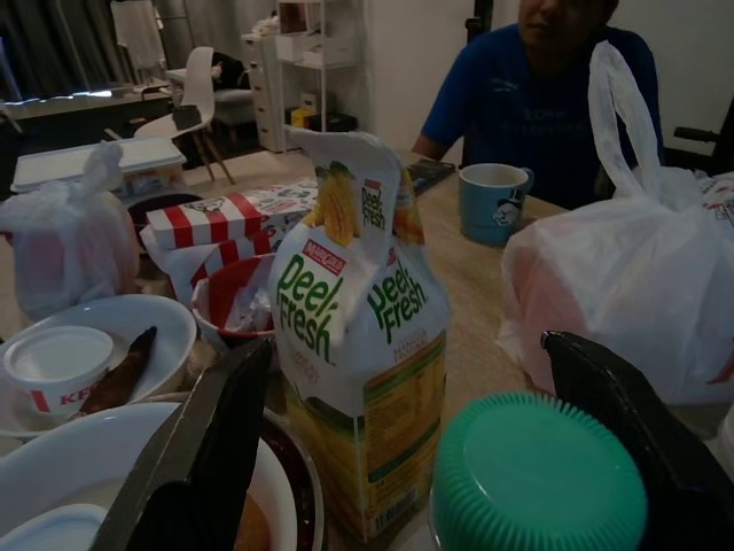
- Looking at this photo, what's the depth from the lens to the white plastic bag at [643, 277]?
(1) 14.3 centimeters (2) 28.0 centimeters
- 2
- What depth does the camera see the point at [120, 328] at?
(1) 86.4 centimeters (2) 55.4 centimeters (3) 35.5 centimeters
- 3
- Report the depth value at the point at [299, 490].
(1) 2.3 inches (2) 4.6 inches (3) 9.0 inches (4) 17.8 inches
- 3
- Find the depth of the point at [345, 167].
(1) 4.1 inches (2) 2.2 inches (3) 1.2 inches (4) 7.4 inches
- 4
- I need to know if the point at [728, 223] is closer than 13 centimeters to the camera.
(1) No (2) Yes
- 1
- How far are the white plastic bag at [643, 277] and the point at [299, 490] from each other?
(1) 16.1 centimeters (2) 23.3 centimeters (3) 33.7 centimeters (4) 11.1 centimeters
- 2
